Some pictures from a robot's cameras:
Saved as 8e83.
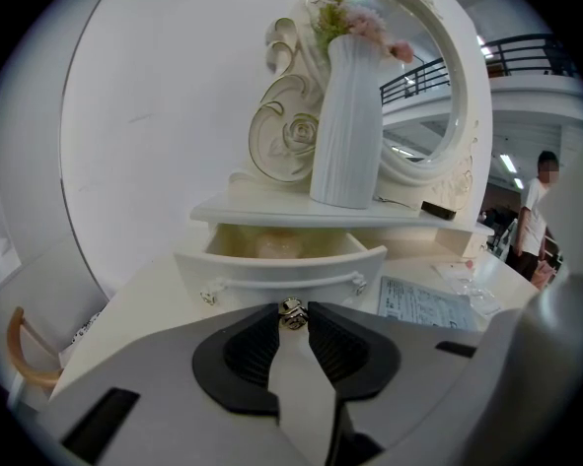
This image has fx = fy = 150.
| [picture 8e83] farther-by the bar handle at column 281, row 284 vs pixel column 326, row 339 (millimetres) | 25 |
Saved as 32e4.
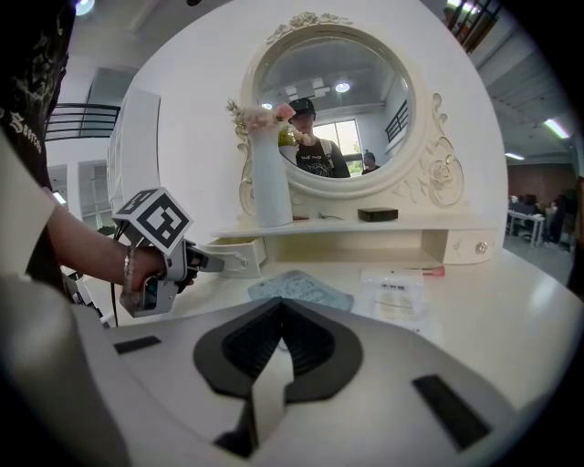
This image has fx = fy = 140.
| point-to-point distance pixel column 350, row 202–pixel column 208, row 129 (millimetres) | 593 |
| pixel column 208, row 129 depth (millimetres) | 428 |
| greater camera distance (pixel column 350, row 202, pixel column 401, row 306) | pixel column 350, row 202 |
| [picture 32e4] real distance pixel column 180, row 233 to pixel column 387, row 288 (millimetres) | 301 |
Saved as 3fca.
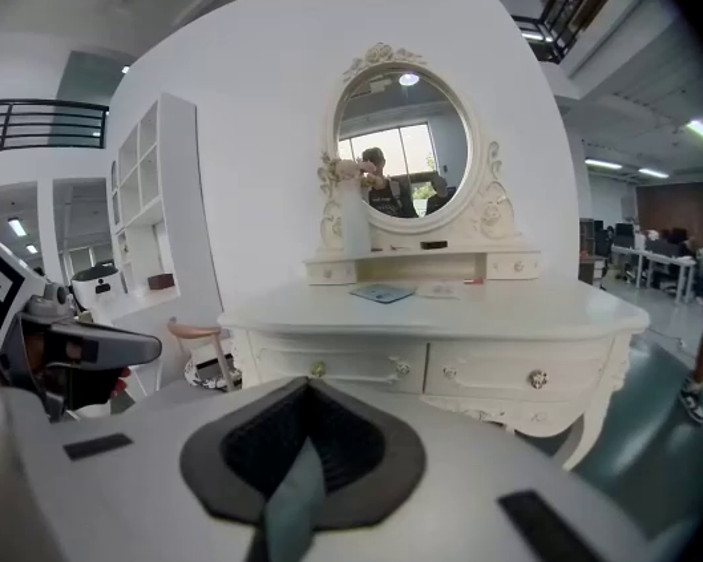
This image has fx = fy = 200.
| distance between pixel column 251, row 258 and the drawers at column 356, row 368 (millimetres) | 749 |
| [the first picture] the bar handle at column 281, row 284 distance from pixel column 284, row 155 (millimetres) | 194 |
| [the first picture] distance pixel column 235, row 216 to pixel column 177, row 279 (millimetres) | 127 |
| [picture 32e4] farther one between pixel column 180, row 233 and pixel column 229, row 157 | pixel column 229, row 157 |
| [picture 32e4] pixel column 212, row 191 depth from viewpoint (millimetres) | 495 |
